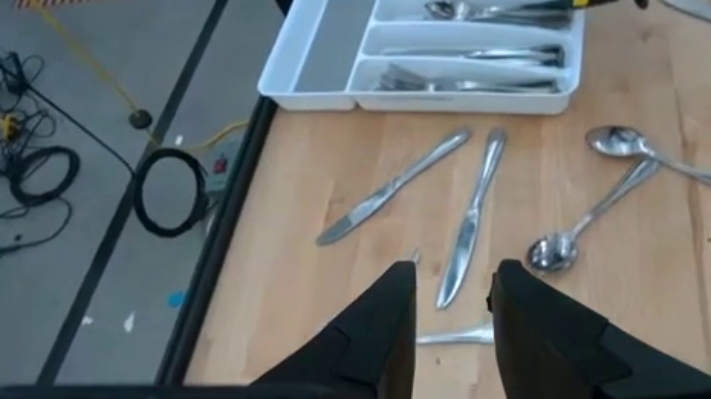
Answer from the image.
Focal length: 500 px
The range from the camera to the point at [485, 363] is 43 centimeters.
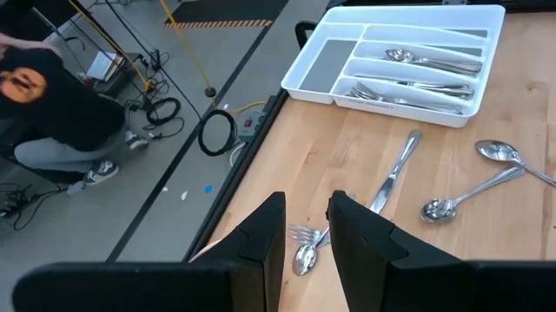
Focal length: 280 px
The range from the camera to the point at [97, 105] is 157 centimeters.
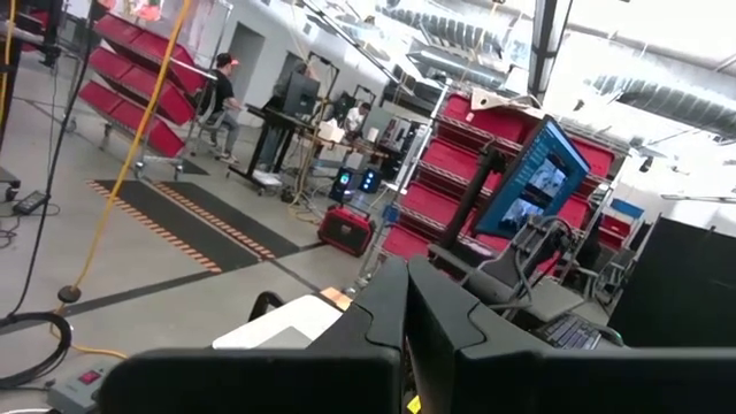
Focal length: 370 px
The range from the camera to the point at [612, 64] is 385 centimeters.
